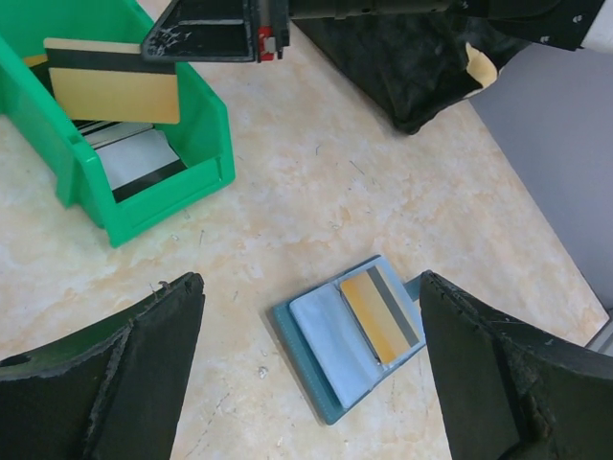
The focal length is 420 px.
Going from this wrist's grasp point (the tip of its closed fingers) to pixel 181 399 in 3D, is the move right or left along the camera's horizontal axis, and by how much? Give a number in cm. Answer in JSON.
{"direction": "left", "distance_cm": 3.9}

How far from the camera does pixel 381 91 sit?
555 mm

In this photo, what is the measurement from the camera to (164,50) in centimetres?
27.8

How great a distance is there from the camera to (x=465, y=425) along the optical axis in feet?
0.347

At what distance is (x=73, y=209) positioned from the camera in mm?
309

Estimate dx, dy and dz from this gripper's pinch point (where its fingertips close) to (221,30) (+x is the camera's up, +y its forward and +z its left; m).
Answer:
(0.150, 0.121, 0.057)

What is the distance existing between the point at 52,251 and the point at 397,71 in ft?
1.411

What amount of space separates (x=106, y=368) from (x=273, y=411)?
0.262m

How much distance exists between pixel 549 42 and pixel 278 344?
282mm

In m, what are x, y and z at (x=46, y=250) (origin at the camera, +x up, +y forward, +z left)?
(-0.014, 0.288, 0.181)

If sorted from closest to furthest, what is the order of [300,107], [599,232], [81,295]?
[81,295] → [300,107] → [599,232]

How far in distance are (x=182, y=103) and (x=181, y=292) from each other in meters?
0.268

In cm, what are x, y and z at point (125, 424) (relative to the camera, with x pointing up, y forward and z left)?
(-4.1, 8.7, 3.8)

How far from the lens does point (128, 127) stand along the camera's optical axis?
0.347 meters

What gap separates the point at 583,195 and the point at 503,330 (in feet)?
2.490

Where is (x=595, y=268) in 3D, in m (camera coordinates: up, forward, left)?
(-0.069, 0.721, -0.512)

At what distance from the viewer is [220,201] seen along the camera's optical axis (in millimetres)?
379

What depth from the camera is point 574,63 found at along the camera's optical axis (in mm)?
672

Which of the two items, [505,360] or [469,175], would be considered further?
[469,175]

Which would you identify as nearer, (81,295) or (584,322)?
(81,295)

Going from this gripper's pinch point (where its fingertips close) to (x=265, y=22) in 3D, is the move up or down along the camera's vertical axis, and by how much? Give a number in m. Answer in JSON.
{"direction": "up", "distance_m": 0.145}

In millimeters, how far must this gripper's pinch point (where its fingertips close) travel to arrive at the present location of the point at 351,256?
285

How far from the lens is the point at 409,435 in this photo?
366 millimetres

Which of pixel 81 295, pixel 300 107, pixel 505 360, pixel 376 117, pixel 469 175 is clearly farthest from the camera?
pixel 469 175

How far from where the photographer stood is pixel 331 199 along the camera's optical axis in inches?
17.87

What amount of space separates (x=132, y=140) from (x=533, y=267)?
0.558m
